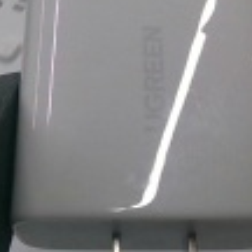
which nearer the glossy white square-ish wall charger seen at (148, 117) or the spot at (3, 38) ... the glossy white square-ish wall charger seen at (148, 117)
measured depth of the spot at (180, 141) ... 8.7 cm
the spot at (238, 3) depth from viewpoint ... 10.0 cm
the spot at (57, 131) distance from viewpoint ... 8.7 cm
